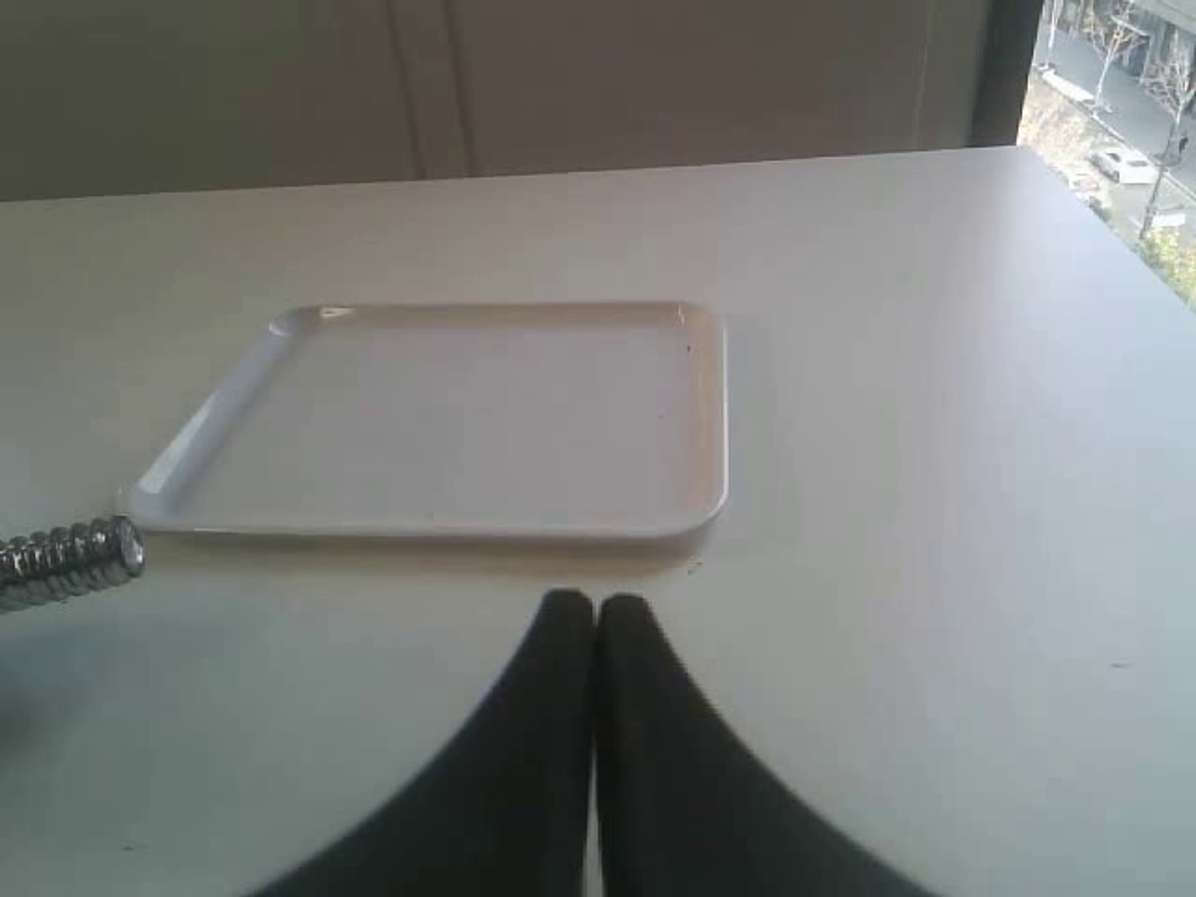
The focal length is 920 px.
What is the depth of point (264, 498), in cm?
42.5
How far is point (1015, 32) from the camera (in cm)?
69.7
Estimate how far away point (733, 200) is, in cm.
64.9
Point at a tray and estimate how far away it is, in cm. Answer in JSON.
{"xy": [447, 421], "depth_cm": 46.1}
